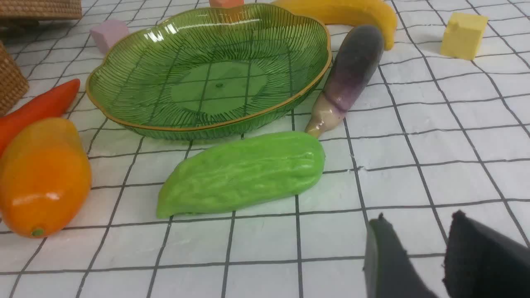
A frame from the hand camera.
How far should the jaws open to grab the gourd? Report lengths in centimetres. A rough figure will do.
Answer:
approx. 5 cm
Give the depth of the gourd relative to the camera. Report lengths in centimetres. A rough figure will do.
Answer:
approx. 26 cm
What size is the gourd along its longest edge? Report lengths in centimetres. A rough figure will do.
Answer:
approx. 12 cm
